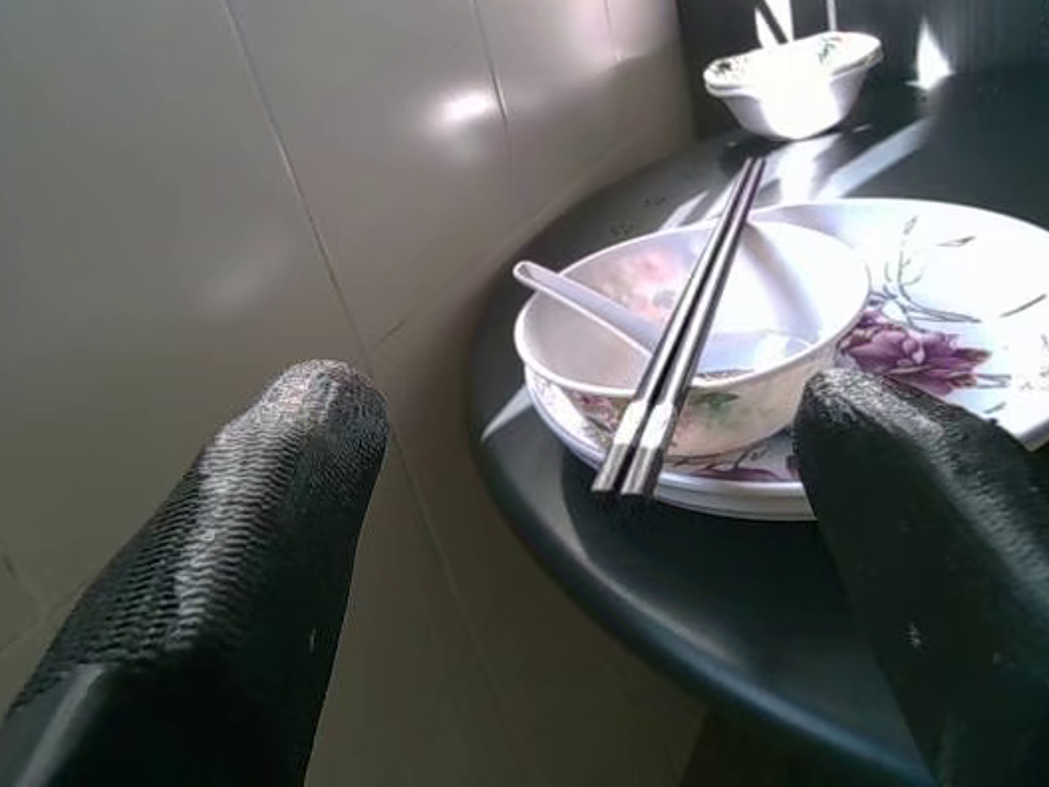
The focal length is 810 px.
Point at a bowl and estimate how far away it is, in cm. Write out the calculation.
Pixel: (791, 90)
Endpoints: (727, 107), (869, 71)
Span in pixels = √((869 − 727)² + (107 − 71)²) = 146 px
Real span ≈ 10.9 cm
Depth = focal length × real span / span in pixels = 810 × 10.9 / 146 = 60.5 cm
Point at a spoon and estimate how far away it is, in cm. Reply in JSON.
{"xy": [755, 348], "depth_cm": 34.3}
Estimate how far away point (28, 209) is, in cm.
30.2
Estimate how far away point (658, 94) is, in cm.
79.2
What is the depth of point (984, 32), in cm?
71.3
